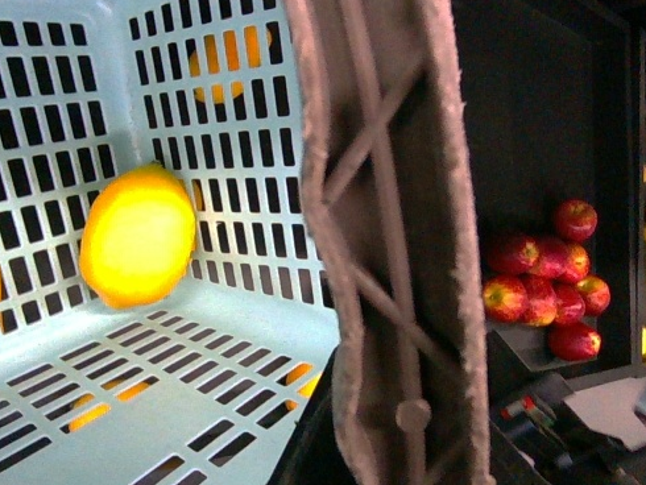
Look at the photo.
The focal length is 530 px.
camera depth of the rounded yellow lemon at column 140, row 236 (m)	0.28
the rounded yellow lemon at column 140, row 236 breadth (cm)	6
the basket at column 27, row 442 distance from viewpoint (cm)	23
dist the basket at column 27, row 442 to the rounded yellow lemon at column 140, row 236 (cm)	11
